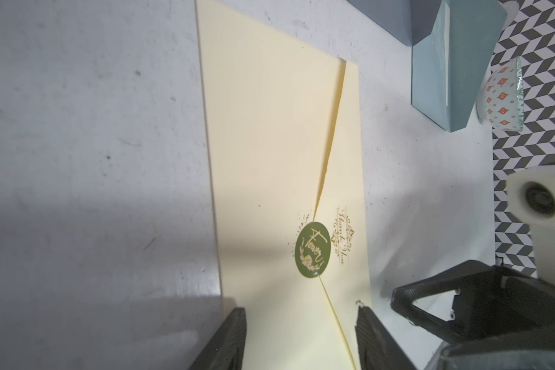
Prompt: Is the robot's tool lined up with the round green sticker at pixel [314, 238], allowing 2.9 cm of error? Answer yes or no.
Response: yes

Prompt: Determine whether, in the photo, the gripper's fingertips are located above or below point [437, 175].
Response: below

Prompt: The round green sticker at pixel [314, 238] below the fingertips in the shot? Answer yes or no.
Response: no

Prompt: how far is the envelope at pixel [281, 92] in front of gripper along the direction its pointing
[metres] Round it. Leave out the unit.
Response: 0.06

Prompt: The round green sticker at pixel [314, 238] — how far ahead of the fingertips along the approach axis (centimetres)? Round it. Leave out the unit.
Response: 4

